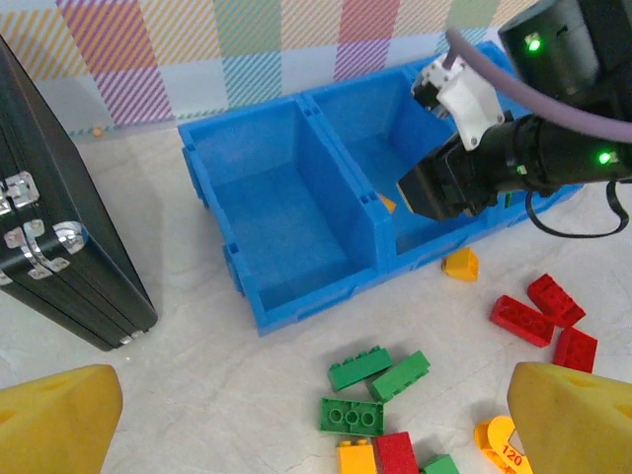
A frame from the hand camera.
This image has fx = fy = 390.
Quick check: how far is pixel (338, 421) from the black case at (59, 227)? Answer in cm. Tell me briefly.
The vector from pixel (338, 421) to the black case at (59, 227) has a length of 29.7 cm.
Any idea how far pixel (260, 441) is from pixel (539, 292)? Answer in cm. Tell me briefly.
In the real scene, pixel (260, 441) and pixel (539, 292) are separated by 36.4 cm, point to point.
How far does the black case at (59, 227) lie from the point of view of this shot? Answer in cm. Tell me briefly.
The range from the camera to the black case at (59, 227) is 24.9 cm.
Estimate depth: pixel (539, 292). Answer in cm. Tell me briefly.
The camera sees pixel (539, 292) at a depth of 46.5 cm.
Is pixel (170, 81) farther from the camera than pixel (260, 441), or is it the other way around? Tell me briefly.
Out of pixel (170, 81) and pixel (260, 441), the one further from the camera is pixel (170, 81).
